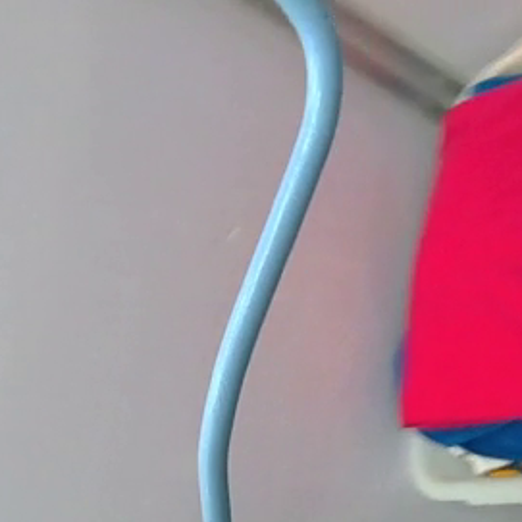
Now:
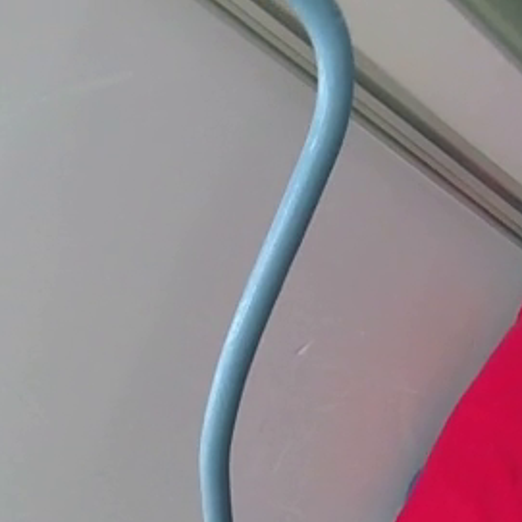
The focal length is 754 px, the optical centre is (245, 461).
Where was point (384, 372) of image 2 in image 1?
[324, 247]
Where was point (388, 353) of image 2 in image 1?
[321, 225]
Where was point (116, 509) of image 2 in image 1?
[70, 460]
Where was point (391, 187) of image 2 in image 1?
[267, 48]
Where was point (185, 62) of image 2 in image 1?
out of view
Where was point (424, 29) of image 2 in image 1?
out of view
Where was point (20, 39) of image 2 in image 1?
out of view
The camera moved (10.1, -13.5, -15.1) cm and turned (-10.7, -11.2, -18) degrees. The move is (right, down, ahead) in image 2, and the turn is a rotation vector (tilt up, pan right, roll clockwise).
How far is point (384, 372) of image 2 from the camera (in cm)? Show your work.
In image 1: (324, 247)
Lens distortion: small
With the camera's turn undone = (324, 247) rotated by (10.7, 11.2, 18) degrees = (583, 136)
Shift in y = 136 − 372 = -236 px
Pixels from centre = 136 − 461 = -325 px
Depth = (focal length × move down − pixels from centre × move ahead) ÷ shift = (754 × (-13.5) − (-325) × (-15.1)) ÷ (-236) = (-10179 − 4907.5) ÷ (-236) = -15086.5 ÷ (-236) = 63.9 cm
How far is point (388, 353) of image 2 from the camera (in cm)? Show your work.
In image 1: (321, 225)
Lens distortion: small
With the camera's turn undone = (321, 225) rotated by (10.7, 11.2, 18) degrees = (590, 109)
Shift in y = 109 − 353 = -244 px
Pixels from centre = 109 − 461 = -352 px
Depth = (focal length × move down − pixels from centre × move ahead) ÷ shift = (754 × (-13.5) − (-352) × (-15.1)) ÷ (-244) = (-10179 − 5315.2) ÷ (-244) = -15494.2 ÷ (-244) = 63.5 cm
